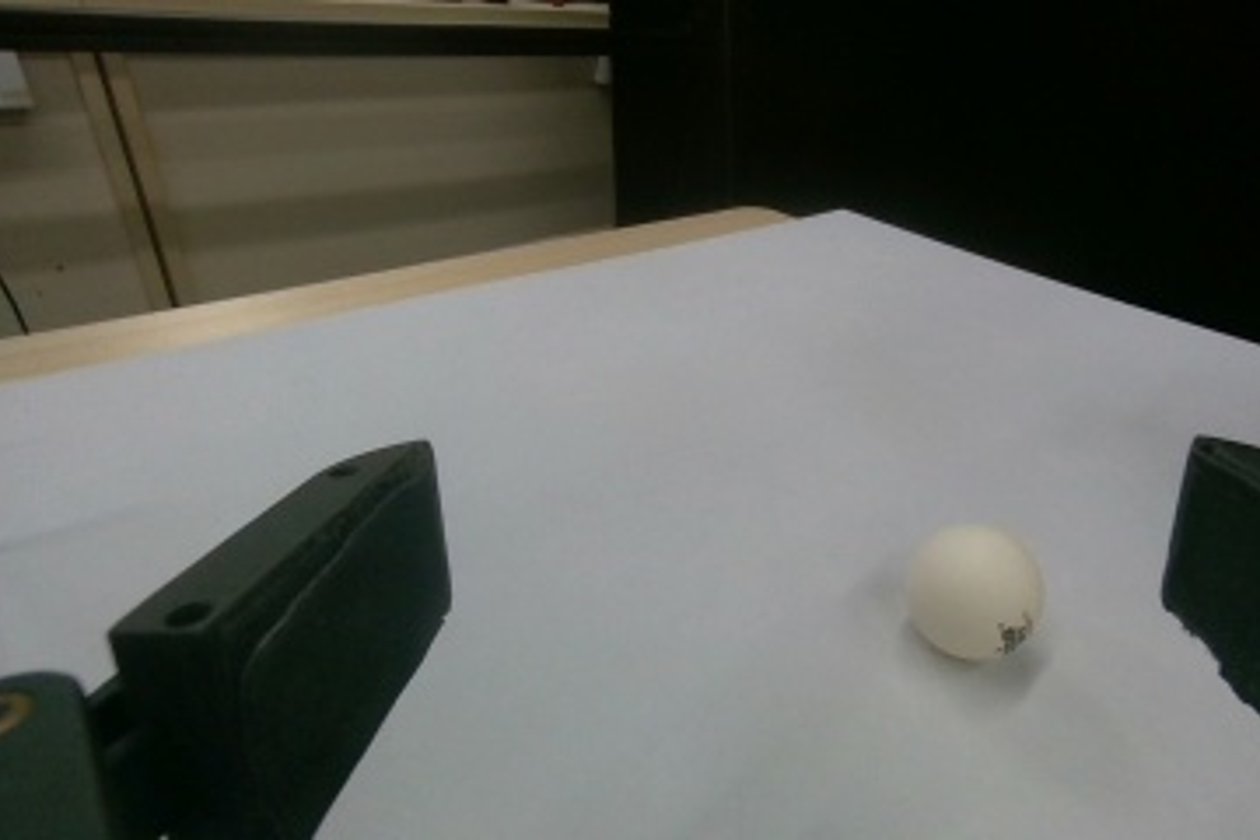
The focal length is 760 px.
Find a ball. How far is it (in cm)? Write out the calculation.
Location: (974, 589)
Endpoints: (908, 595), (1044, 595)
Span in the image = 1044 − 908 = 136 px
Physical span ≈ 3.8 cm
Depth = focal length × physical span / span in the image = 760 × 3.8 / 136 = 21.2 cm
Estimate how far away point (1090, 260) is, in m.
0.880
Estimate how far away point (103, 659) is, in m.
0.202
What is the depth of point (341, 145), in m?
1.360
